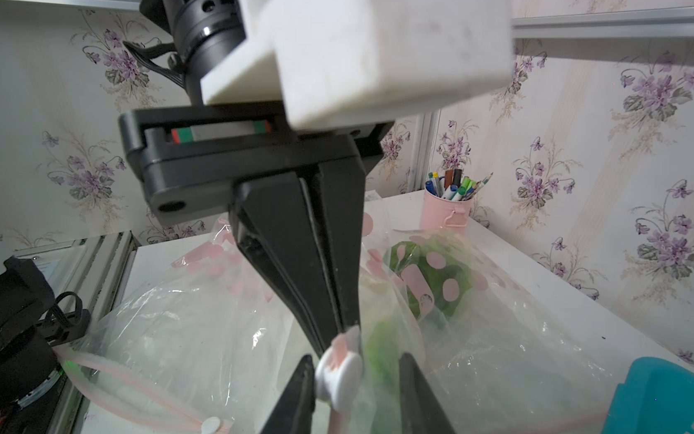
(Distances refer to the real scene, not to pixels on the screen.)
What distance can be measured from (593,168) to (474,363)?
14.92 inches

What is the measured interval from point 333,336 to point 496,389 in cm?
33.1

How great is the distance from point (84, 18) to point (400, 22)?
0.634m

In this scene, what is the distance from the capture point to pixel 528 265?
538mm

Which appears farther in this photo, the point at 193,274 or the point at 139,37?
the point at 139,37

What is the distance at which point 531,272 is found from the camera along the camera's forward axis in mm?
520

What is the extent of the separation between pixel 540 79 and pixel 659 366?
1.526 feet

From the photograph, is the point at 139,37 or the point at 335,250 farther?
the point at 139,37

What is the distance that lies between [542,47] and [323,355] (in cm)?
64.6

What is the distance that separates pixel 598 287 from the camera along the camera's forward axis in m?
0.487

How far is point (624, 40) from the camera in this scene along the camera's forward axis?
1.330 ft

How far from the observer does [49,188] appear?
1.691 ft

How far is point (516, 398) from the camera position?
328 mm

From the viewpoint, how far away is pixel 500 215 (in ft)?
2.091

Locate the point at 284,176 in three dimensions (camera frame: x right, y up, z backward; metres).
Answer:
(-0.021, 0.013, -0.097)

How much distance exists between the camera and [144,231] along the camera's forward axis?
612 mm

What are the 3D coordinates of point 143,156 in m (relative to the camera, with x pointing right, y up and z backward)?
(-0.059, 0.016, -0.082)

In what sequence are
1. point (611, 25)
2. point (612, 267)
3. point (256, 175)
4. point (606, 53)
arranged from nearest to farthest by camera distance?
point (256, 175) < point (611, 25) < point (606, 53) < point (612, 267)

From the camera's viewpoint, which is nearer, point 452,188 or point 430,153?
point 452,188

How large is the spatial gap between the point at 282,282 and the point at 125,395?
341mm

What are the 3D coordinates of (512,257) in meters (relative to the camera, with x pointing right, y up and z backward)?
(0.333, -0.075, -0.557)

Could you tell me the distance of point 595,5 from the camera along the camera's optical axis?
0.429 metres

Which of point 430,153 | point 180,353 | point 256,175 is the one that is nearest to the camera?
point 256,175
